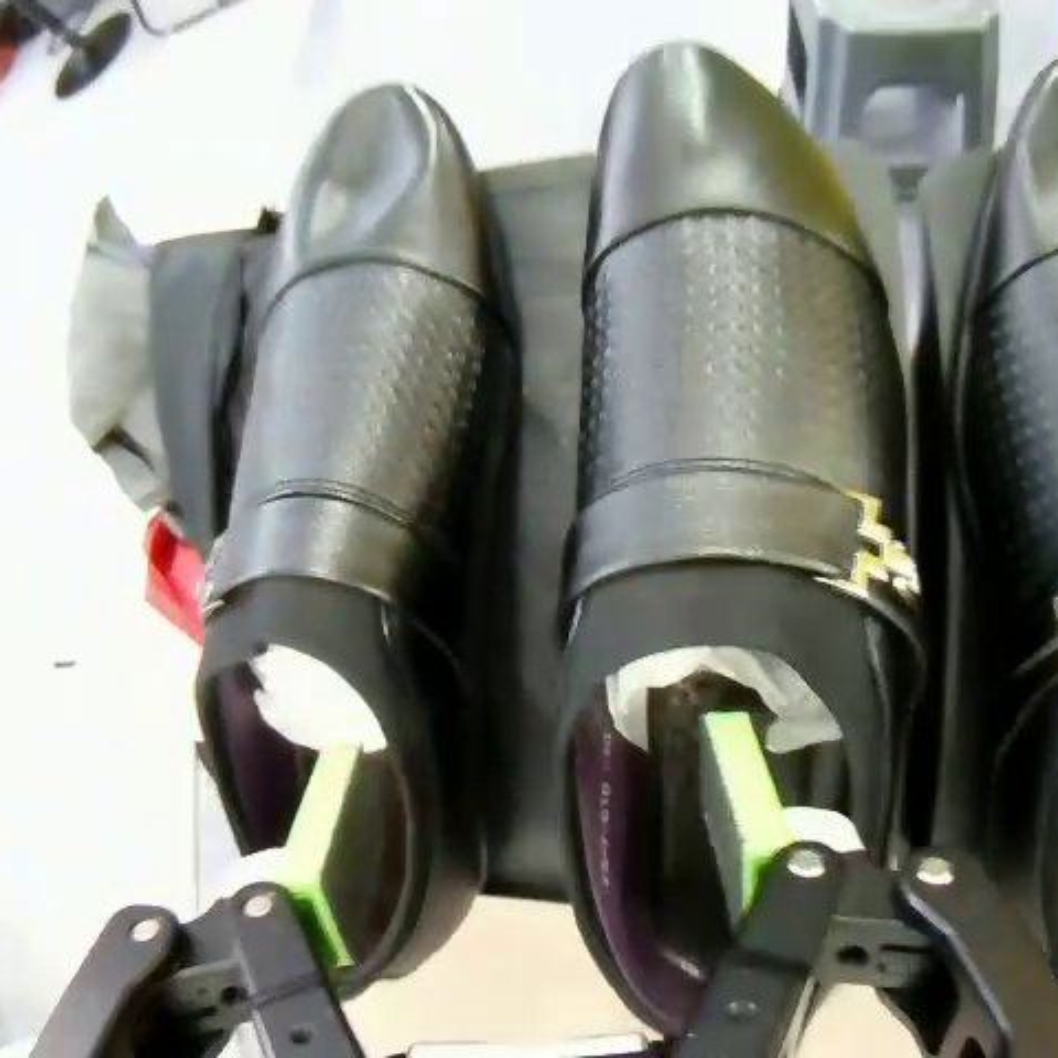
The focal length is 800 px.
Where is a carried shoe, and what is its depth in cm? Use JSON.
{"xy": [333, 594], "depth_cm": 17.8}
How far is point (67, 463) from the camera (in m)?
1.70
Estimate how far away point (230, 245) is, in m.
0.62
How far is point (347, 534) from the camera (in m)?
0.18
